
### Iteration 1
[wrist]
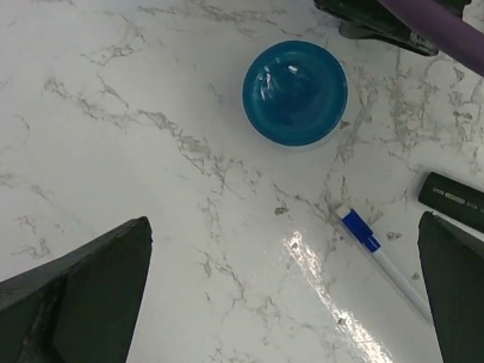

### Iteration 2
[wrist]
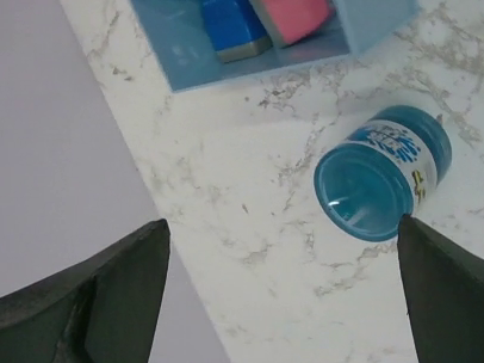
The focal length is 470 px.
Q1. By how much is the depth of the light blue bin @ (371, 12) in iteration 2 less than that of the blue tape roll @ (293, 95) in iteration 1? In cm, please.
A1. 4.5 centimeters

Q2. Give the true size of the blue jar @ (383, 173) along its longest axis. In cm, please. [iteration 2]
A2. 9.3 centimeters

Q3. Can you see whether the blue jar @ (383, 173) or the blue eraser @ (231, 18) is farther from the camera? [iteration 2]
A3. the blue eraser

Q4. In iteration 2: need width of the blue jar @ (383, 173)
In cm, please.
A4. 5.6 centimeters

